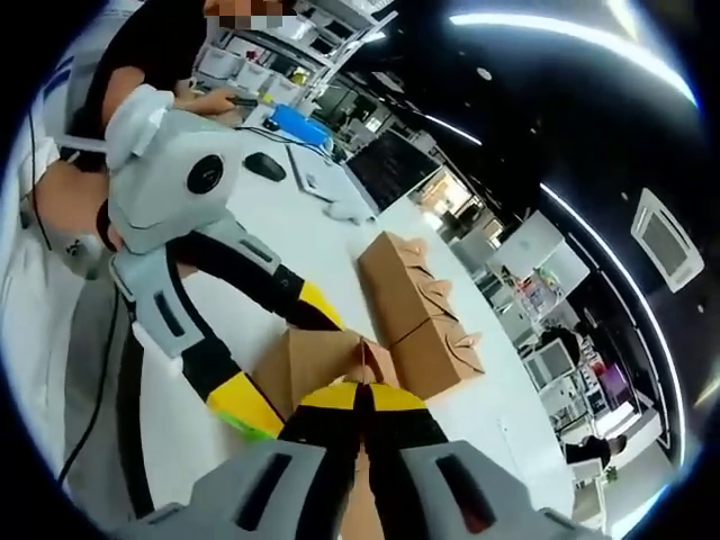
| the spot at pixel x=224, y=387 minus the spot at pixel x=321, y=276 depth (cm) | -26.8 |
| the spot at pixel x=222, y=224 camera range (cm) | 14.3 |
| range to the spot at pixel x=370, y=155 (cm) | 78.9 |
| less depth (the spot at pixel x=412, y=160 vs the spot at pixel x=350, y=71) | spot at pixel x=412, y=160 |
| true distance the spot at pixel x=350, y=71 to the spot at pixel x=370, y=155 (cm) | 543.6 |
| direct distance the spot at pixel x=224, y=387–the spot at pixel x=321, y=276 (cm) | 27.1 |
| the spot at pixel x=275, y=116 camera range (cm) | 78.8 |
